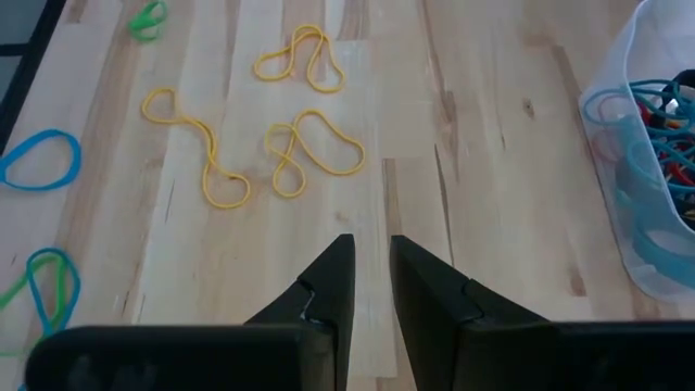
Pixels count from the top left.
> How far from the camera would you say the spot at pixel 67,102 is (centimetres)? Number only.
31.4
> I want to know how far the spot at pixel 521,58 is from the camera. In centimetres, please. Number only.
31.8
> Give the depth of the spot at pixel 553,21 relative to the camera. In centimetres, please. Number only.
33.5
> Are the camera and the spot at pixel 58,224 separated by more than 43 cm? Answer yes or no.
no
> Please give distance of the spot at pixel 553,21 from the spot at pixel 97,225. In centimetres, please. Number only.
43.7
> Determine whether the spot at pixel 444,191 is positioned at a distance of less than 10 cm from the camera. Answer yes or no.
no
